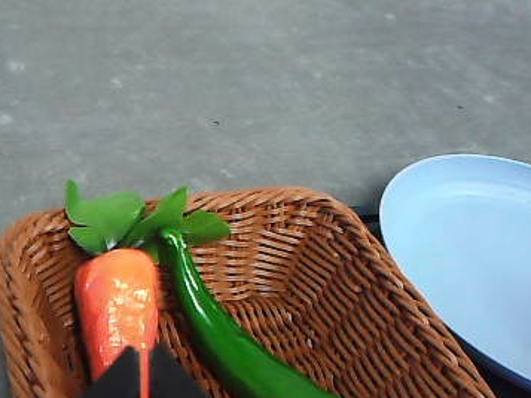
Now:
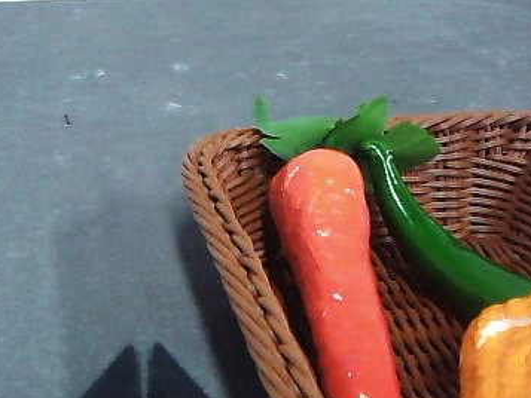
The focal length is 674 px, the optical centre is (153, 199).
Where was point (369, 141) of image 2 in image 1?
[167, 231]
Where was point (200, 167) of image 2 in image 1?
[7, 267]
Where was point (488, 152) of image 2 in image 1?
[273, 226]
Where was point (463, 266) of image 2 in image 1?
[235, 351]
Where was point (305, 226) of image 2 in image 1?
[99, 332]
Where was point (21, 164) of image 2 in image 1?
out of view
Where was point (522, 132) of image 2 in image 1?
[302, 210]
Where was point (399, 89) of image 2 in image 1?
[223, 107]
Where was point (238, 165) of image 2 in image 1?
[50, 247]
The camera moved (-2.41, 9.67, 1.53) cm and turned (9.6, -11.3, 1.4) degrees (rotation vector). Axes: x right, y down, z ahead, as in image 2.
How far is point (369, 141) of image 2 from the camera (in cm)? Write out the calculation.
In image 1: (167, 231)
Lens distortion: small
Corrected for the turn = (167, 231) rotated by (-9.6, 11.3, -1.4) degrees = (307, 347)
Parallax in y = 347 - 141 = 206 px
Pixels from centre = 347 - 199 = 148 px
Depth = (focal length * move down - pixels from centre * move ahead) / parallax = (674 * 9.67 - 148 * 1.53) / 206 = (6517.58 - 226.44) / 206 = 6291.14 / 206 = 30.5 cm
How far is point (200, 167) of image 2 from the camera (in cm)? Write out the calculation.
In image 1: (7, 267)
Lens distortion: small
Corrected for the turn = (7, 267) rotated by (-9.6, 11.3, -1.4) degrees = (143, 384)
Parallax in y = 384 - 167 = 217 px
Pixels from centre = 384 - 199 = 185 px
Depth = (focal length * move down - pixels from centre * move ahead) / parallax = (674 * 9.67 - 185 * 1.53) / 217 = (6517.58 - 283.05) / 217 = 6234.53 / 217 = 28.7 cm
